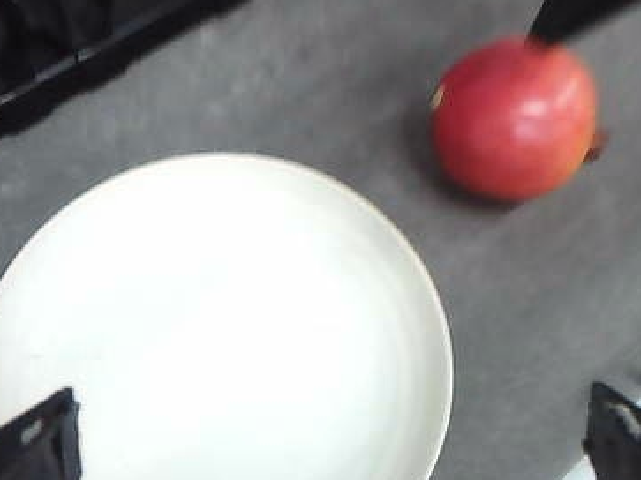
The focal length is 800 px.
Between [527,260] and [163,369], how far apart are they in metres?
0.192

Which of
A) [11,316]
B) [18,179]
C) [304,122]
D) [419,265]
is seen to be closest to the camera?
[11,316]

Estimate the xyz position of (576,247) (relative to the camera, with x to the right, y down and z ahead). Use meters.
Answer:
(0.136, 0.004, 0.424)

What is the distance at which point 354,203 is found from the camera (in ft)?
1.299

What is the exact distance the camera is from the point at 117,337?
0.373 metres

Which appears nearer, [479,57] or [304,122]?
[479,57]

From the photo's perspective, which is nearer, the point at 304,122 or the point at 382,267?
the point at 382,267

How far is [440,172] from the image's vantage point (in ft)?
1.437

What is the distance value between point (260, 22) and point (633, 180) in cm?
23.4

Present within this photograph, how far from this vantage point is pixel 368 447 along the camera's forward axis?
35.7 centimetres

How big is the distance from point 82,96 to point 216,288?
0.139 meters

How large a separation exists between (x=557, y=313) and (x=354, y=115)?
154 mm

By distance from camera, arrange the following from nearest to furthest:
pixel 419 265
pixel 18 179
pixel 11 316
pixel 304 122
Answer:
1. pixel 11 316
2. pixel 419 265
3. pixel 18 179
4. pixel 304 122

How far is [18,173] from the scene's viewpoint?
1.356ft

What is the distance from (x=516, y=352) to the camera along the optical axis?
39.4 centimetres

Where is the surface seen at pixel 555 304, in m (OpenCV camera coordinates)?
(0.120, 0.033, 0.408)

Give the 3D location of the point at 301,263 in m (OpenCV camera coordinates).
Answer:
(-0.010, 0.012, 0.398)

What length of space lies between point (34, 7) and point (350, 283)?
0.741 feet

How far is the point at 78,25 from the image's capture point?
42.3 centimetres

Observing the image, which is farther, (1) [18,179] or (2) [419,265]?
(1) [18,179]

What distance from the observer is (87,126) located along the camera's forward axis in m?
0.431

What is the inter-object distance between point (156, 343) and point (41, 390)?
0.173 feet

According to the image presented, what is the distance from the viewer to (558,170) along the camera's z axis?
389 mm
